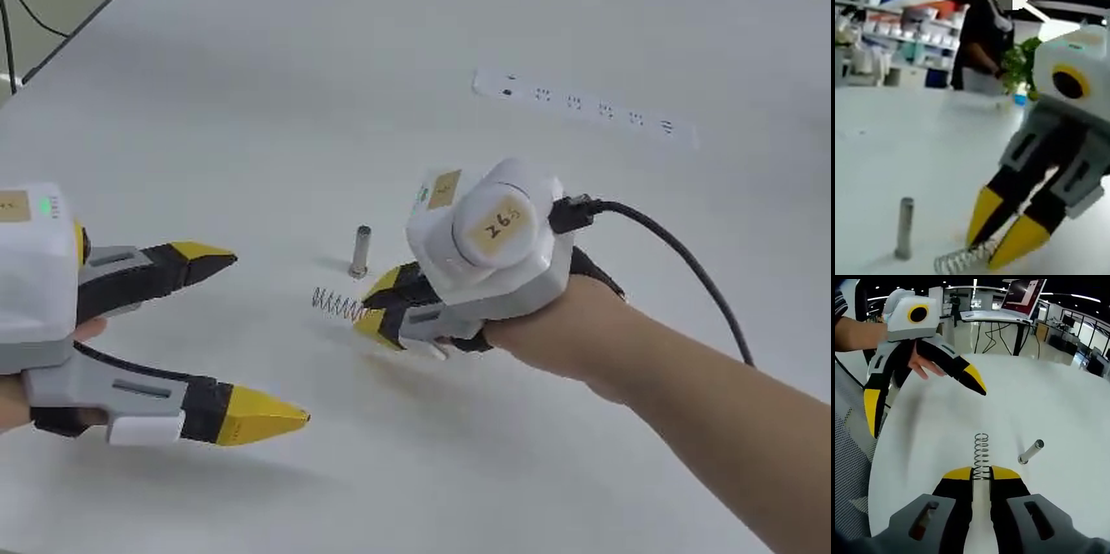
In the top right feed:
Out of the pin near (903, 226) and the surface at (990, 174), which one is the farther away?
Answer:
The surface at (990, 174)
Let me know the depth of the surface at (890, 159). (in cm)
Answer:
42.2 centimeters
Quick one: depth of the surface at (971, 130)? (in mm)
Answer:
709 millimeters
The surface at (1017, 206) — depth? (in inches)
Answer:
7.8 inches
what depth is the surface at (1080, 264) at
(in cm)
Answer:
24.9 centimeters
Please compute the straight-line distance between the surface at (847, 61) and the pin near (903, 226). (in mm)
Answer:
2780 millimeters
